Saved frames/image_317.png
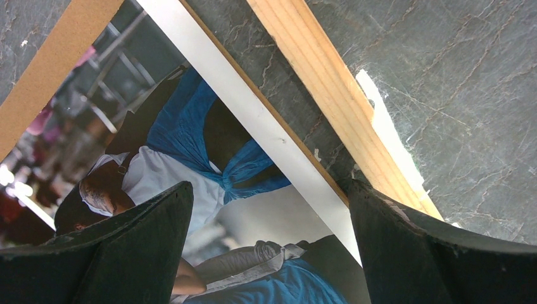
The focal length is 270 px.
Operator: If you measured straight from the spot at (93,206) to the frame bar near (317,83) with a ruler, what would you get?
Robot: Straight line: 16.5 centimetres.
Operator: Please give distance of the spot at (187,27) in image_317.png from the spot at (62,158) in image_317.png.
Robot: Roughly 11.9 centimetres.
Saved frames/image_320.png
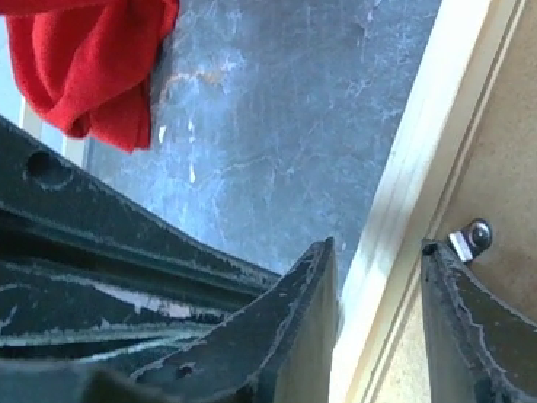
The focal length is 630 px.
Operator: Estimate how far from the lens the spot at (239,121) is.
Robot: I'd estimate 26.7 centimetres.
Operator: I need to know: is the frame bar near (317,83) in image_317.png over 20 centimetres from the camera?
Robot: No.
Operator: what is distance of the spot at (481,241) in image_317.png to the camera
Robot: The depth is 6.9 centimetres.
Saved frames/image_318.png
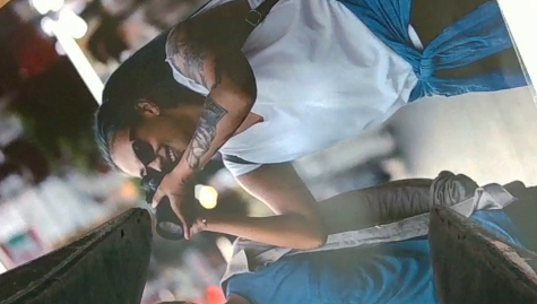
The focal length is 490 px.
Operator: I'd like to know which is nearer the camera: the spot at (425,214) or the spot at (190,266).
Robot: The nearer one is the spot at (425,214).
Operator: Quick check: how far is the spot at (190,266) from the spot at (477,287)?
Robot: It's about 15.4 centimetres.
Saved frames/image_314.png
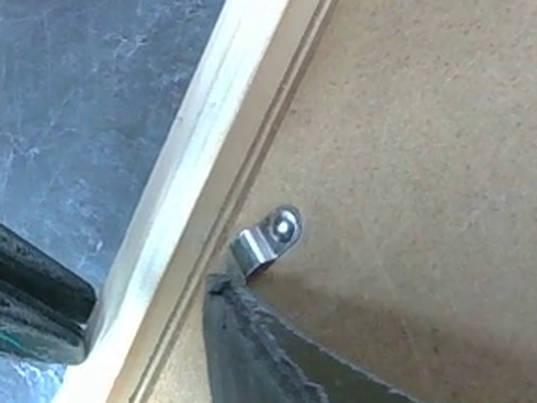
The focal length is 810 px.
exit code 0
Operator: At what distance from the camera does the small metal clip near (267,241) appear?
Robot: That's 15.2 centimetres.
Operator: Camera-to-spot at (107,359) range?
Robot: Depth: 16.3 centimetres.
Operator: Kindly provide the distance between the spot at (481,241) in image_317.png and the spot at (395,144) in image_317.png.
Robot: Looks like 7.4 centimetres.
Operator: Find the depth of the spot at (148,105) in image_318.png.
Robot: Close to 21.2 centimetres.
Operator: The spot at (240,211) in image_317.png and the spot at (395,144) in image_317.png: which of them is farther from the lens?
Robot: That would be the spot at (240,211) in image_317.png.
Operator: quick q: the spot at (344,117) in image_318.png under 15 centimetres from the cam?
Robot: No.
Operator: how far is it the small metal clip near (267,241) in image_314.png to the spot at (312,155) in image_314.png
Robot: It comes to 1.8 centimetres.
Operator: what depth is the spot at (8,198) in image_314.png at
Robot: The depth is 22.9 centimetres.
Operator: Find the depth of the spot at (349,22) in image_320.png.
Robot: Looks like 19.8 centimetres.
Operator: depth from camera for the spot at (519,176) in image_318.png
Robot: The camera is 18.0 centimetres from the spot at (519,176) in image_318.png.
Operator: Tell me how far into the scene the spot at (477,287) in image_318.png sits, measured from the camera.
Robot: The depth is 10.6 centimetres.
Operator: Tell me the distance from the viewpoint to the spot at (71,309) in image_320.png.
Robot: The spot at (71,309) in image_320.png sits about 14.2 centimetres away.
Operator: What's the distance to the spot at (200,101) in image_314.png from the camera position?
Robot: Around 15.1 centimetres.
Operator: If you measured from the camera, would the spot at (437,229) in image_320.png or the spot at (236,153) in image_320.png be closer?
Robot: Pretty sure it's the spot at (437,229) in image_320.png.
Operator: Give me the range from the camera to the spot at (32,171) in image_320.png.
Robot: Roughly 14.6 centimetres.
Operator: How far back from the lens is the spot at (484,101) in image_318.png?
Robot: It's 17.5 centimetres away.
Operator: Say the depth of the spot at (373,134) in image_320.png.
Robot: 18.8 centimetres, roughly.
